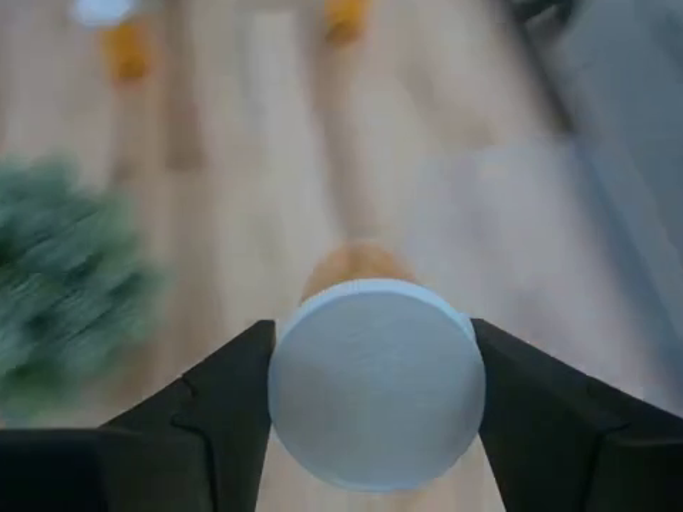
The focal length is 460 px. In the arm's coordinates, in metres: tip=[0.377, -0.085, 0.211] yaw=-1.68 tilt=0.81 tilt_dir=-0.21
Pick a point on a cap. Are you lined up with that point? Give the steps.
Cap: at (377, 384)
Going straight down, the gripper lands at: (370, 336)
Gap right in the image ≈ -0.001 m
Gap up in the image ≈ -0.012 m
Image right, in the arm's axes = (cos(yaw), sin(yaw)) = (cos(-1.68), sin(-1.68)) = (-0.109, -0.994)
Image up, in the arm's axes = (-sin(yaw), cos(yaw)) = (0.994, -0.109)
Move = gap right × image right + gap up × image up = -0.001 × (-0.109, -0.994) + (-0.012) × (0.994, -0.109) = (-0.012, 0.002) m
Target = tip + move = (0.377, -0.085) + (-0.012, 0.002) = (0.365, -0.083) m
Distance to move = √((-0.012)² + 0.002²) = 0.012 m
Lined up (within 0.02 m)? 0.012 < 0.02, so yes
